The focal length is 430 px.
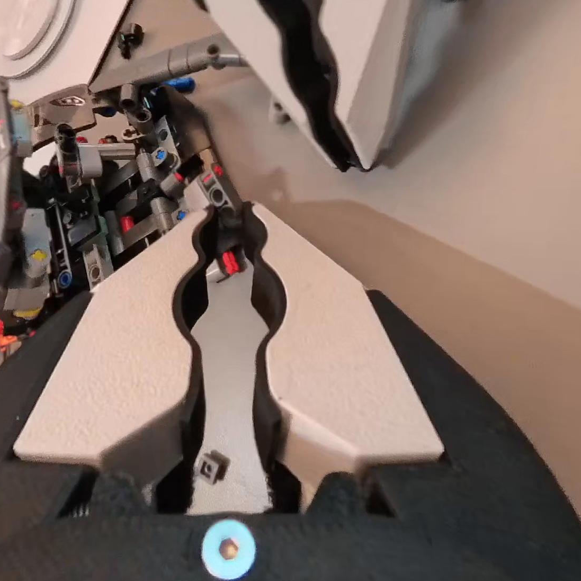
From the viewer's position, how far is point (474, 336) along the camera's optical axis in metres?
0.139

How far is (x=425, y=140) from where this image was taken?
0.151 meters

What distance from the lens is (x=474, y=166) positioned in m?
0.145

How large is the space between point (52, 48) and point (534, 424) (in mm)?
305

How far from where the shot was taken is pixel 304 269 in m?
0.103

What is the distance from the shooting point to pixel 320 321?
0.293 ft

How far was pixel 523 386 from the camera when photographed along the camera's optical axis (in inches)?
5.25

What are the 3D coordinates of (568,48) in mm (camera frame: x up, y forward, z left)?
(76, 139, -84)

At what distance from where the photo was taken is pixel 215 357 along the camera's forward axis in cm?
17.1

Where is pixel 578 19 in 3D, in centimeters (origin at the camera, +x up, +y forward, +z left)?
(8.5, 13.9, -8.7)

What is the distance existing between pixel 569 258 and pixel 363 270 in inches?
2.26

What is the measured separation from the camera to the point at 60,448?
0.203 feet

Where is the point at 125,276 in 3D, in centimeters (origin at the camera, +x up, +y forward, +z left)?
(0.4, 9.5, 3.9)

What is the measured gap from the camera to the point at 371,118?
12.6cm
